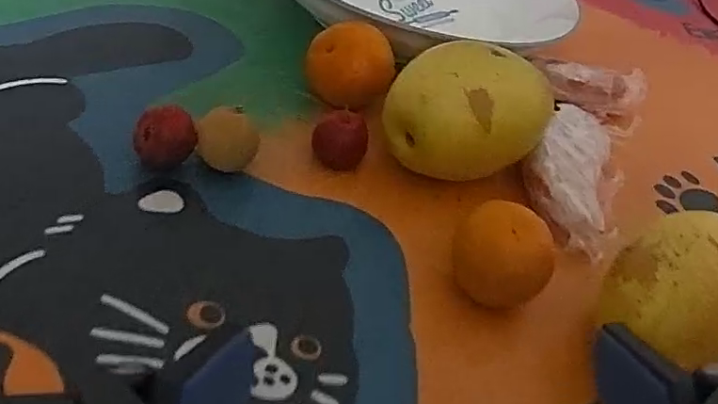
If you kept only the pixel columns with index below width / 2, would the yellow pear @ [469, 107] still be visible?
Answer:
No.
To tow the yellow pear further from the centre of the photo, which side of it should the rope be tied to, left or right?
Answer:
Right.
